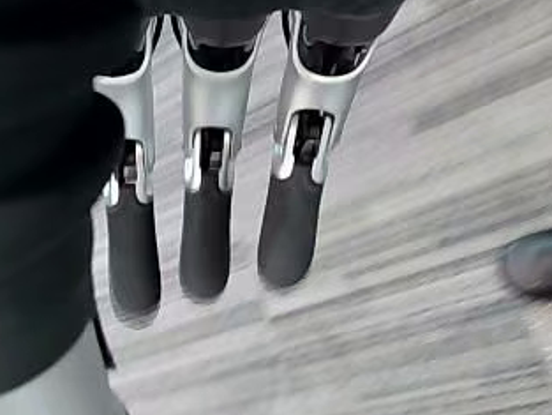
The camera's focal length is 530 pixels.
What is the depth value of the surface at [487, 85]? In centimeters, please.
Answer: Depth: 59.8 cm.
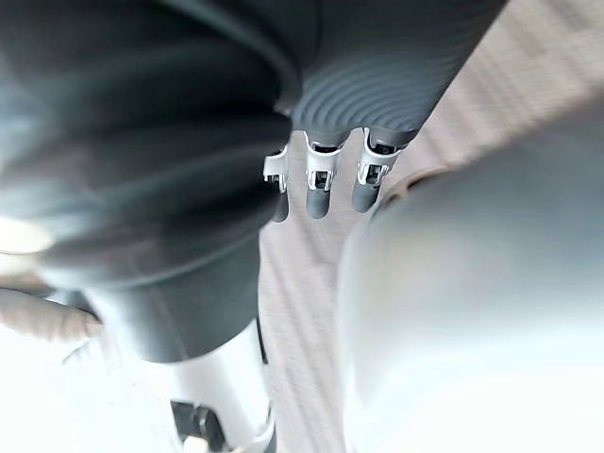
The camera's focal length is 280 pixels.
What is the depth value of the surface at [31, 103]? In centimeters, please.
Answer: Depth: 3.6 cm.
